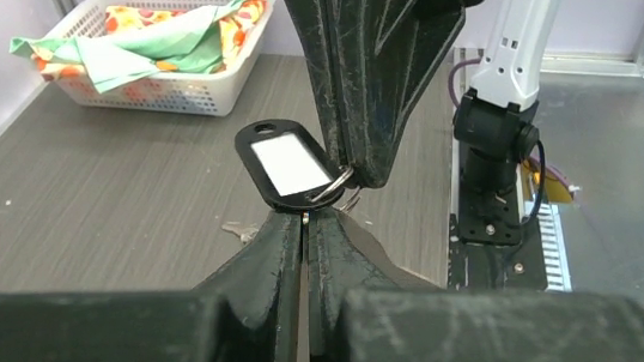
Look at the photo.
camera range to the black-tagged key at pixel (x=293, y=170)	14.1cm
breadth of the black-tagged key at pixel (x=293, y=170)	2.1cm
